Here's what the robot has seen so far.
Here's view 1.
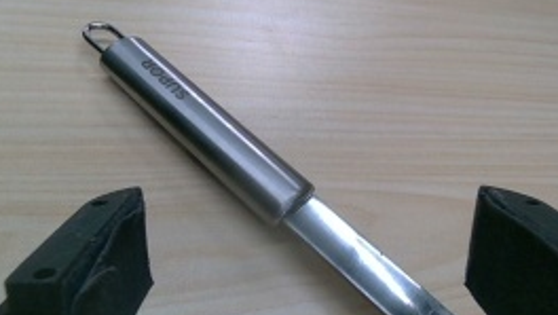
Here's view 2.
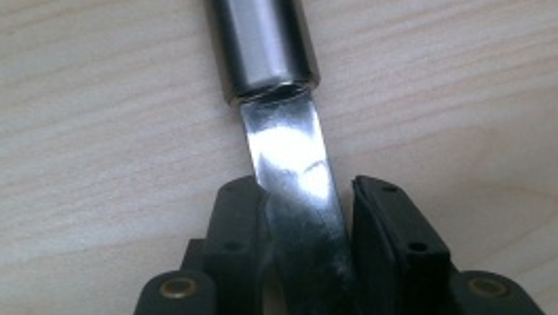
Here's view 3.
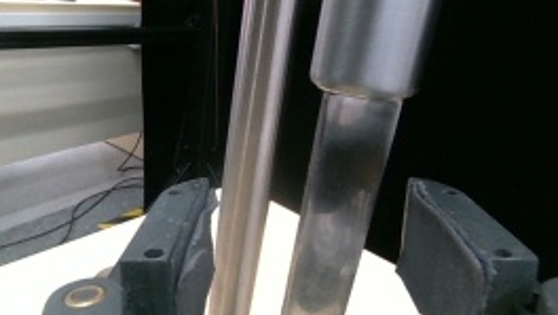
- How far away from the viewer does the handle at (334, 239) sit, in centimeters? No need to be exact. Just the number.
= 10
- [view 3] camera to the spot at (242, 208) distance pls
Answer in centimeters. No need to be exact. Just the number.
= 16
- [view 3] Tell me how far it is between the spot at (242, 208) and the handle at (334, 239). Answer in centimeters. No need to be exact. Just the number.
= 7
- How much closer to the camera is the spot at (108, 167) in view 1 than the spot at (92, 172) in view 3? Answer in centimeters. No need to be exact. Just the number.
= 183
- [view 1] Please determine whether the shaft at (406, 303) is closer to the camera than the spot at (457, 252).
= Yes.
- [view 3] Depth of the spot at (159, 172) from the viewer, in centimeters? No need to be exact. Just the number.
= 147
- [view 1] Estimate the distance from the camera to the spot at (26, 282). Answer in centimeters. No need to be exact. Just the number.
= 6
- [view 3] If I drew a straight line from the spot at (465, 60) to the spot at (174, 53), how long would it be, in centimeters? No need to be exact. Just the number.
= 81
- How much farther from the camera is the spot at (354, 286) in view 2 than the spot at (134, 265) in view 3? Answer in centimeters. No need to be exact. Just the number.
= 2
